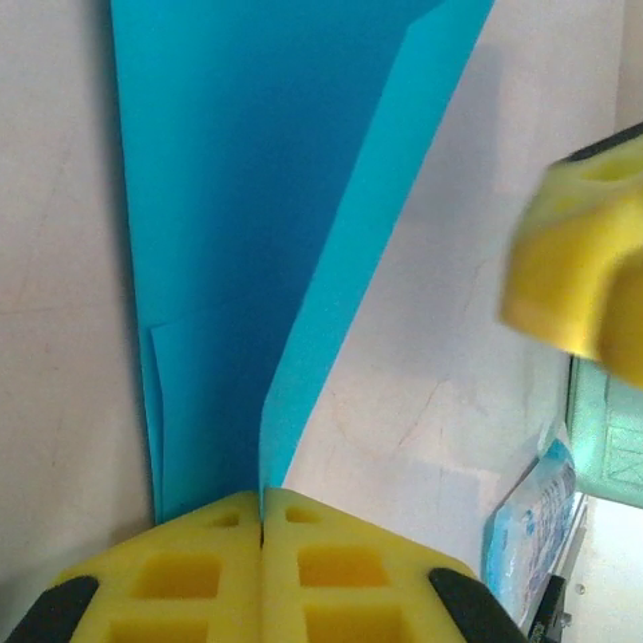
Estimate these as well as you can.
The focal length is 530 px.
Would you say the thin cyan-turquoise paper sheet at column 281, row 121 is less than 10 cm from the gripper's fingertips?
Yes

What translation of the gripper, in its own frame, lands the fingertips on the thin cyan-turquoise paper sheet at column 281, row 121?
Right 0.3 cm, up 6.5 cm, forward 1.5 cm

